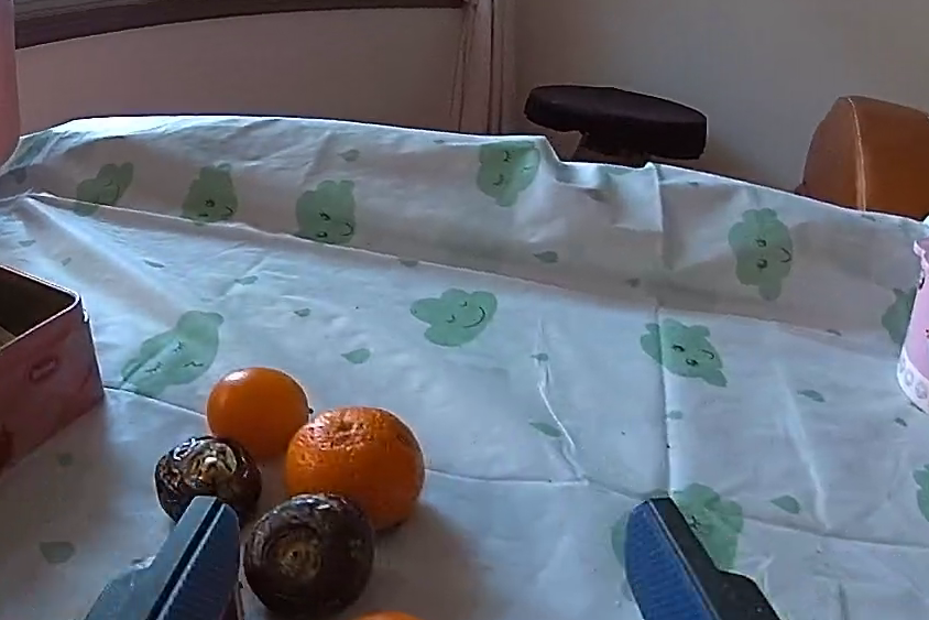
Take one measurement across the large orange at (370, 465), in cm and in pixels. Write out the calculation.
Actual size ~ 4.6 cm
Edge pixels: (295, 434), (422, 486)
Apparent size = sqrt((422 - 295)**2 + (486 - 434)**2) = 137 px
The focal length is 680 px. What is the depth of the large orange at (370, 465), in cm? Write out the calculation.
Distance from the camera = focal length * actual size / apparent size = 680 * 4.6 / 137 = 22.8 cm
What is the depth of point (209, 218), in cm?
45.5
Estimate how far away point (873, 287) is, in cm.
37.0
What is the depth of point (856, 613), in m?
0.186
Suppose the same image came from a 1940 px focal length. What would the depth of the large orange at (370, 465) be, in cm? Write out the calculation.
Distance from the camera = focal length * actual size / apparent size = 1940 * 4.6 / 137 = 65.1 cm
